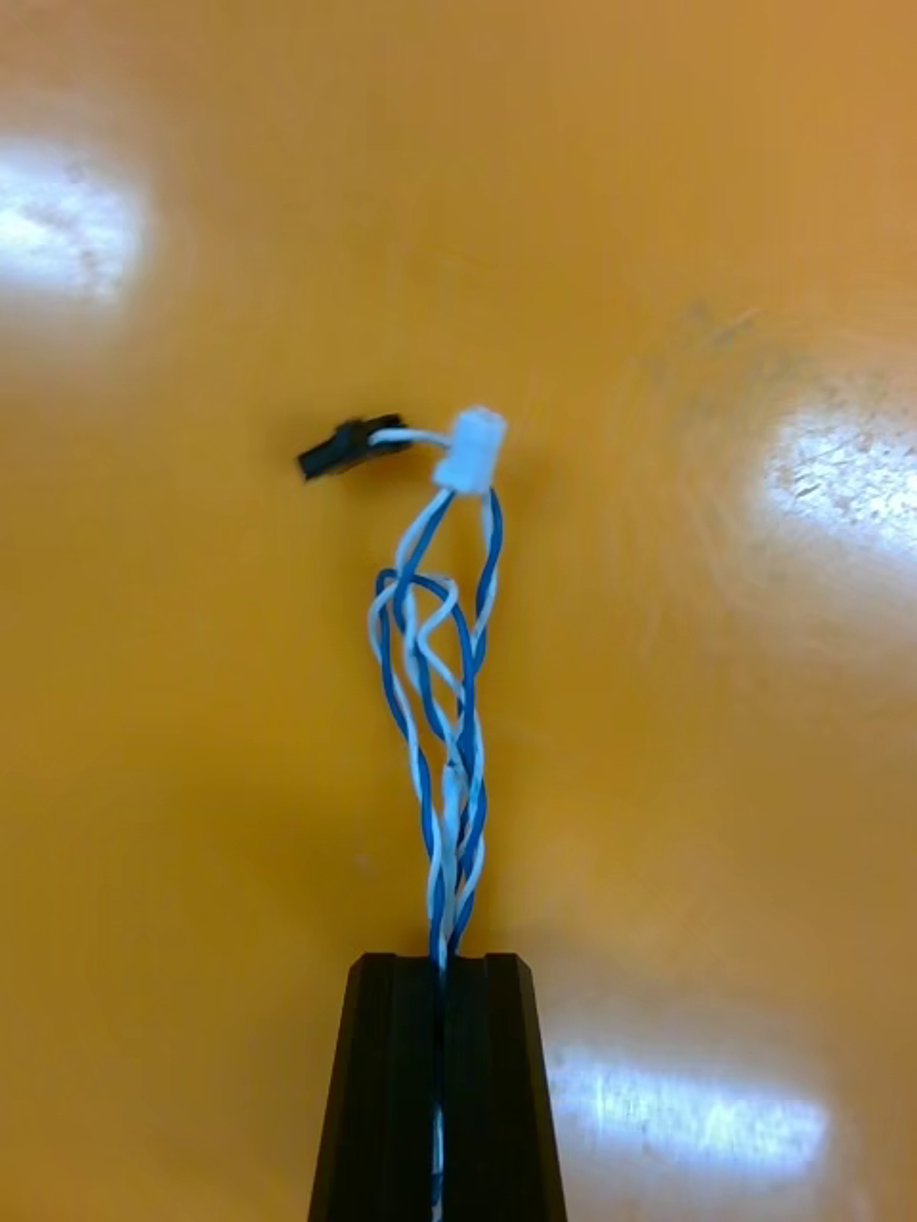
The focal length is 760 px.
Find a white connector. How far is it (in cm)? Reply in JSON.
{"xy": [472, 451], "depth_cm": 9.6}
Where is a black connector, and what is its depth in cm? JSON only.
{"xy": [352, 443], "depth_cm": 9.6}
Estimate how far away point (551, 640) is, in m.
0.104
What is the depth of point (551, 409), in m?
0.098
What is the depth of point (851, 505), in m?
0.102
